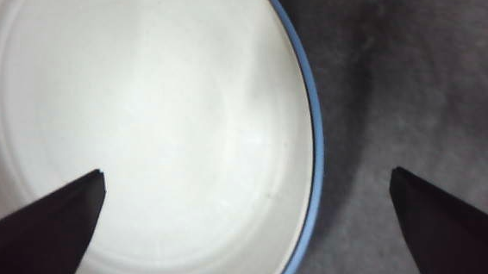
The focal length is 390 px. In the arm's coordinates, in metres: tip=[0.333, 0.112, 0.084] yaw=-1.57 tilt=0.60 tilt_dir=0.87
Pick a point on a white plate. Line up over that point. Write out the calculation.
White plate: at (130, 54)
Where the gripper would land: (293, 160)
Gap right in the picture: about -0.090 m
Gap up in the picture: about 0.046 m
Picture right, in the arm's axes = (cos(yaw), sin(yaw)) = (cos(-1.57), sin(-1.57)) = (0.001, -1.000)
Picture up, in the arm's axes = (-sin(yaw), cos(yaw)) = (1.000, 0.001)
Move = gap right * picture right + gap up * picture up = -0.090 * (0.001, -1.000) + 0.046 * (1.000, 0.001) = (0.046, 0.090) m
New position = tip + move = (0.333, 0.112) + (0.046, 0.090) = (0.379, 0.202) m
Length of the move = sqrt(0.046^2 + 0.090^2) = 0.101 m
Lined up before moving (within 0.02 m)? 0.101 >= 0.02, so no
